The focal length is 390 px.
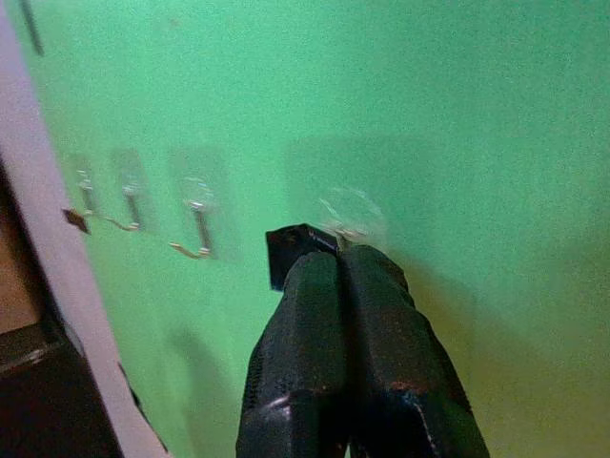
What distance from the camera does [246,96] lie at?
0.428ft

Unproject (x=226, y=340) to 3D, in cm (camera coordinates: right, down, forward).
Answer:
(-4.1, 6.1, 20.2)

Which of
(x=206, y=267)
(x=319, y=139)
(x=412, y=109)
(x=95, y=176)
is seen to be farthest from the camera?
(x=95, y=176)

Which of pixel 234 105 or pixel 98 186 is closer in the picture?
pixel 234 105

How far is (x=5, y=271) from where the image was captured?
0.737m

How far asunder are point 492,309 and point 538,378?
0.018 metres

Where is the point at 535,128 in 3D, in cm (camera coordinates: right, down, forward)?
(4.3, -1.8, 7.2)

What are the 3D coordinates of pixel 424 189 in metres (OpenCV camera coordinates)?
(0.029, -0.008, 0.092)

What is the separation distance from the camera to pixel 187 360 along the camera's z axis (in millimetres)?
262

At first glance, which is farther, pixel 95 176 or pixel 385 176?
pixel 95 176

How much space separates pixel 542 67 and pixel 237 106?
9.5 centimetres

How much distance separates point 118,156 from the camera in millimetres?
239

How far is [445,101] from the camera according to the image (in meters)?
0.082

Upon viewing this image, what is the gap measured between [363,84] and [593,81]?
47 mm

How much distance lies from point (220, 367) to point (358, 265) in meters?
0.159

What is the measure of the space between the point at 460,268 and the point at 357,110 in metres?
0.047

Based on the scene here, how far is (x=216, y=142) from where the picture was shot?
0.153 metres

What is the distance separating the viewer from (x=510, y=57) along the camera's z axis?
7.1 cm

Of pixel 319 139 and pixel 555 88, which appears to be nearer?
pixel 555 88

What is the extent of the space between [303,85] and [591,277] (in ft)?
0.271

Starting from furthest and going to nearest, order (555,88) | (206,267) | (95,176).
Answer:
(95,176)
(206,267)
(555,88)

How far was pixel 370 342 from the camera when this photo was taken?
0.210ft

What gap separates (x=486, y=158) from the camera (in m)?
0.080
